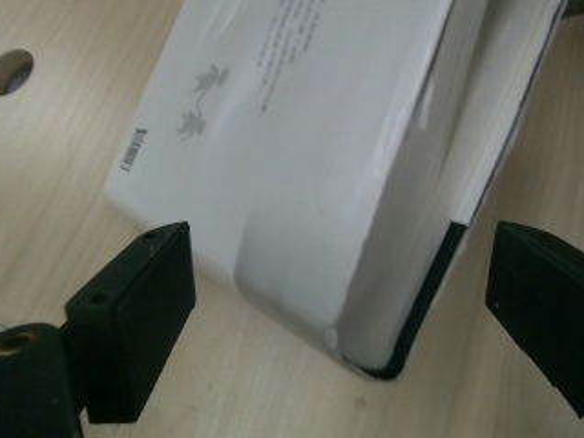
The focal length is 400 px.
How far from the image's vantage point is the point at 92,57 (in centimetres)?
33.4

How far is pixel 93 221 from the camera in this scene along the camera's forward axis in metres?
0.280

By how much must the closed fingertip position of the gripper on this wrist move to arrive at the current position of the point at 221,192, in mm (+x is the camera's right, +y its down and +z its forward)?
(-43, -19, 61)

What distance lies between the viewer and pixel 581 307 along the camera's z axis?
0.220 feet

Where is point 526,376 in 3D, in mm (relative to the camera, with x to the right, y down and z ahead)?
(117, 79, 193)

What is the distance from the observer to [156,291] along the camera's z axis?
0.249ft

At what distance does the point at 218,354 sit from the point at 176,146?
120mm

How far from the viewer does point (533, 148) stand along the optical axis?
0.758ft

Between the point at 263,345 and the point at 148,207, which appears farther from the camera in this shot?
the point at 263,345

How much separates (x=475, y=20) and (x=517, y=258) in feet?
0.297

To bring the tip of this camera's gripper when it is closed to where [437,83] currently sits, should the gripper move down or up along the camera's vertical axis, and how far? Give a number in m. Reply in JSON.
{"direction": "up", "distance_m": 0.052}

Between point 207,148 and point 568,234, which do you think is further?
point 568,234

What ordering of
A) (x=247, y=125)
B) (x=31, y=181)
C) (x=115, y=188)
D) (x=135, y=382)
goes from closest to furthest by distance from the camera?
(x=135, y=382) → (x=247, y=125) → (x=115, y=188) → (x=31, y=181)

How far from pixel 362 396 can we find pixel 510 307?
0.471 feet

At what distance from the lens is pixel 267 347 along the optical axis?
0.226 metres

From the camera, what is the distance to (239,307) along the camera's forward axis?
0.237 meters

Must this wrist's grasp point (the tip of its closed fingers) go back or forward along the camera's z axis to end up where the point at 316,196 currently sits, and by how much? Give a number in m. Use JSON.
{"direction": "forward", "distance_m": 0.027}

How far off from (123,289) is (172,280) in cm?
1.7

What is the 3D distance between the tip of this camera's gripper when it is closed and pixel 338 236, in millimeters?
19

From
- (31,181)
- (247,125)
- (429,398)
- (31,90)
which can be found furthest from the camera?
(31,90)

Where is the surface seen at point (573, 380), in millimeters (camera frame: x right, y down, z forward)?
(51, 29, 69)

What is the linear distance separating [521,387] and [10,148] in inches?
15.31

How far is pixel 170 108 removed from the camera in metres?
0.208

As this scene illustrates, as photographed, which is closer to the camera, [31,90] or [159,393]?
[159,393]

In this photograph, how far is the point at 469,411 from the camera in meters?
0.194

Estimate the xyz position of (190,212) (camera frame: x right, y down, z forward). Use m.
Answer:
(-0.047, -0.003, 0.184)

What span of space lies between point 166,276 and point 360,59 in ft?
0.345
